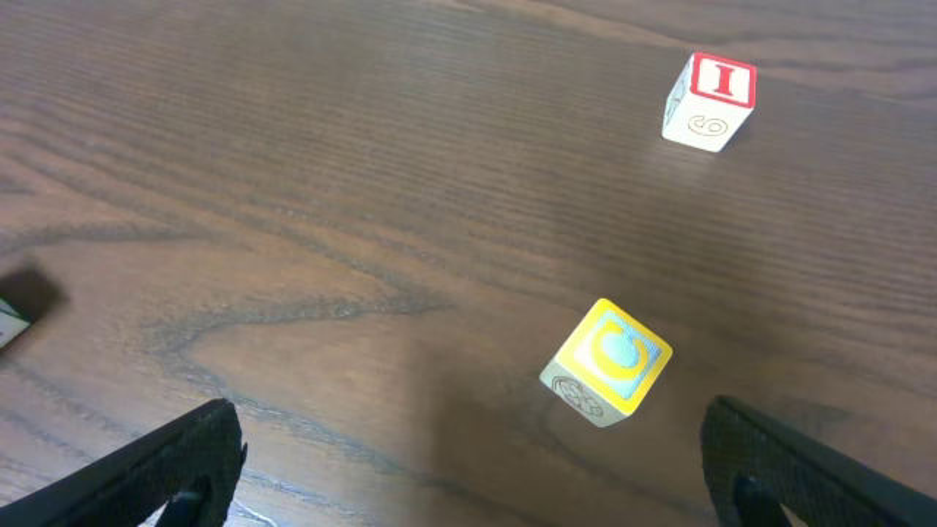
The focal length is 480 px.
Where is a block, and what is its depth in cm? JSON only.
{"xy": [600, 374], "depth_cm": 15.4}
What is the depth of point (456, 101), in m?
0.243
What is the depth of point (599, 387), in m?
0.152
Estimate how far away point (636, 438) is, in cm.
17.4
